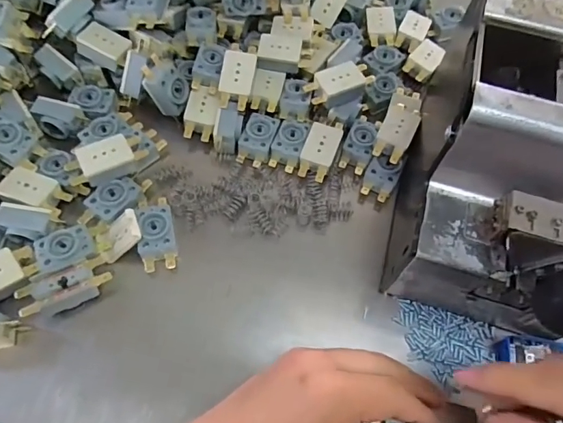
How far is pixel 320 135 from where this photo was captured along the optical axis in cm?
37.6

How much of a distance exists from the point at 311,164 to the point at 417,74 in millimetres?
146

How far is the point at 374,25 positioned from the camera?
436 millimetres

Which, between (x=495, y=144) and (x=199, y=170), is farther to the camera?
(x=199, y=170)

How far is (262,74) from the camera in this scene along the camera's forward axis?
0.403m

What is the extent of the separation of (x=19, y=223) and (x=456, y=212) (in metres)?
0.304

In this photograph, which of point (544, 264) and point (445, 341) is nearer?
point (544, 264)

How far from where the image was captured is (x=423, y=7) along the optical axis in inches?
18.44

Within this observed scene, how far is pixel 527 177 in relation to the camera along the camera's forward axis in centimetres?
26.7

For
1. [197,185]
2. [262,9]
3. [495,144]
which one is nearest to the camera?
[495,144]

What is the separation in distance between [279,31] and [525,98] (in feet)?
0.766

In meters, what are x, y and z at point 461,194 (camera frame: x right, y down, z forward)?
(0.115, -0.011, 0.285)

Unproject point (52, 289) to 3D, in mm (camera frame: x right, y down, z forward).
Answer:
(-154, 52, 302)

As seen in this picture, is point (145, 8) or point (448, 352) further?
point (145, 8)

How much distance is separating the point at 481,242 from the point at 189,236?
206 millimetres

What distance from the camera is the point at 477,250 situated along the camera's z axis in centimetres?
26.8

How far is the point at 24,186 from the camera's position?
1.101 ft

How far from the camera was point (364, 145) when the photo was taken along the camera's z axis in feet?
1.247

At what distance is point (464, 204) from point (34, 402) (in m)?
0.303

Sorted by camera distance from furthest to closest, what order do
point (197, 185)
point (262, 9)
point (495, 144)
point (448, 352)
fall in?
point (262, 9) > point (197, 185) > point (448, 352) > point (495, 144)

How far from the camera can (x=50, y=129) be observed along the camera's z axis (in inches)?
14.84

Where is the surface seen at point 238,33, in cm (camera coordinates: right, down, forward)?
(-4.0, -16.6, 41.8)

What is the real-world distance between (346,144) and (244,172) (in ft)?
0.295
